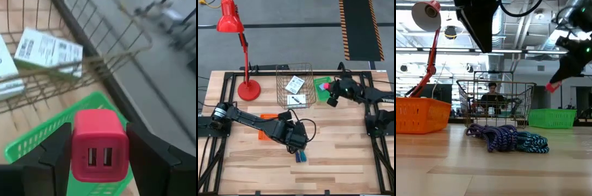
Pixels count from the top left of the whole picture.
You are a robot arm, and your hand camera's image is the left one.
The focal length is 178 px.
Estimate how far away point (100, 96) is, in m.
0.255
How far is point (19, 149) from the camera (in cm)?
18.7
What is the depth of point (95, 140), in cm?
9.0
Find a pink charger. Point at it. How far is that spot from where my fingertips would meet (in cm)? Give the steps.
Where the fingertips would meet: pixel (99, 129), depth ≈ 10.9 cm
Pink charger: pixel (99, 144), depth ≈ 9.1 cm
Ahead = object depth − fingertip depth = 9.1 − 10.9 = -1.8 cm
Right of the fingertips ≈ -0.2 cm
Down from the fingertips ≈ 0.5 cm
Straight-line distance = √(ahead² + right² + down²) = √((-1.8)² + (-0.2)² + 0.5²) = 1.9 cm
